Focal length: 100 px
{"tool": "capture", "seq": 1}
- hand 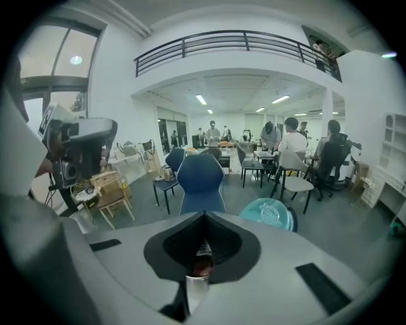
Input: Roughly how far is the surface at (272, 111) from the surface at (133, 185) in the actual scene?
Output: ~9.00 meters
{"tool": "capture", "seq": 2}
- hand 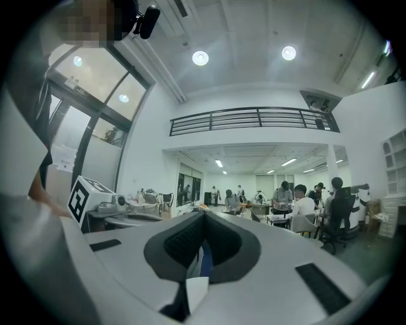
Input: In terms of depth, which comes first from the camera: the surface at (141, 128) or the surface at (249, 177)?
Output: the surface at (141, 128)
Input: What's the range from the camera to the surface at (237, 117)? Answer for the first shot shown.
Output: ~5.83 meters
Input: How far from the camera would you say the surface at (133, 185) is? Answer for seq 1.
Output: ~2.30 meters
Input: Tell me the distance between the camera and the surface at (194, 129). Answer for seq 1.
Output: ~6.47 meters
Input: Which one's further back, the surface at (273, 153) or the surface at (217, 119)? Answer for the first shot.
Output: the surface at (217, 119)
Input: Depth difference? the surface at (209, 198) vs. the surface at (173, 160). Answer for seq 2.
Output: ~2.56 meters
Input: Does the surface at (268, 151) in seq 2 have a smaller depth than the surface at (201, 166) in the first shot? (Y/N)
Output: N
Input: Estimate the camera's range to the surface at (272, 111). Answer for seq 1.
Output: ~5.72 meters
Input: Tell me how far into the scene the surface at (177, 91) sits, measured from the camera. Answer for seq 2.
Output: ~3.65 meters
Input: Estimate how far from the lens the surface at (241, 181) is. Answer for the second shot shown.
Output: ~6.44 meters
